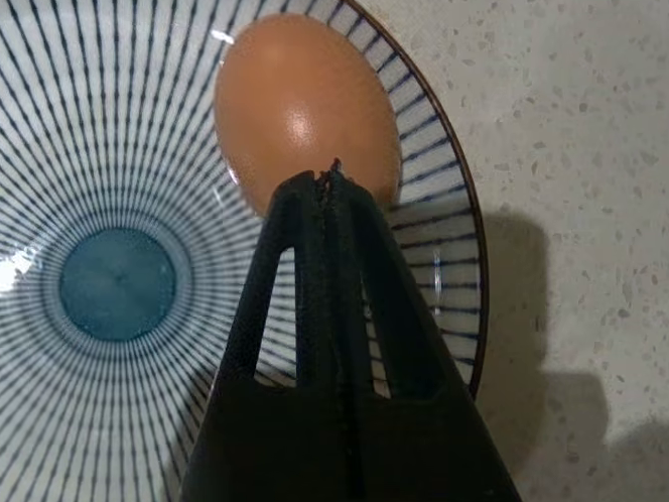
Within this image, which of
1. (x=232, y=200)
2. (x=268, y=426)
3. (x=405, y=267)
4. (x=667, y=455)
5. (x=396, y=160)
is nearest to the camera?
(x=268, y=426)

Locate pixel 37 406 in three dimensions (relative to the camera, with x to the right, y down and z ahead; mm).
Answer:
(-77, 41, 163)

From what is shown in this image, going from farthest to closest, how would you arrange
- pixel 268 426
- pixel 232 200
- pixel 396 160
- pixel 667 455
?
pixel 667 455
pixel 232 200
pixel 396 160
pixel 268 426

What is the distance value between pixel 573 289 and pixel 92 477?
0.494 ft

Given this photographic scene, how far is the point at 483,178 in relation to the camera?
0.673 feet

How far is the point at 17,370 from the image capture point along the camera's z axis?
16.2cm

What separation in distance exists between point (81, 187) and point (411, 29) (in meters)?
0.110

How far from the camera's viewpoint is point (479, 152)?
205 millimetres

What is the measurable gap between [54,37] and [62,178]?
1.46 inches

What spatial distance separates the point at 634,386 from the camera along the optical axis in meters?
0.213

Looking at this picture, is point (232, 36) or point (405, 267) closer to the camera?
point (405, 267)

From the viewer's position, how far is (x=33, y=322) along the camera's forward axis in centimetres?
16.4

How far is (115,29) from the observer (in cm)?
16.4

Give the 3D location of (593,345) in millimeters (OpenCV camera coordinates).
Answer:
(78, 28, 210)

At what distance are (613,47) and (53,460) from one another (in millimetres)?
208

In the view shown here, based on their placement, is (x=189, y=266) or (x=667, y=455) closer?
(x=189, y=266)

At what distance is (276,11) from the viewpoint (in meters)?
0.167

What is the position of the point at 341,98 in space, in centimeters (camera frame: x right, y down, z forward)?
(0.1, -3.5, 14.9)

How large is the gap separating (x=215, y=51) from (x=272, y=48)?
2.7 cm

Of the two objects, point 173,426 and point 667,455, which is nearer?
point 173,426

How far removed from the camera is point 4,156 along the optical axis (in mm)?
163

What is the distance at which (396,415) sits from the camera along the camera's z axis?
82 millimetres
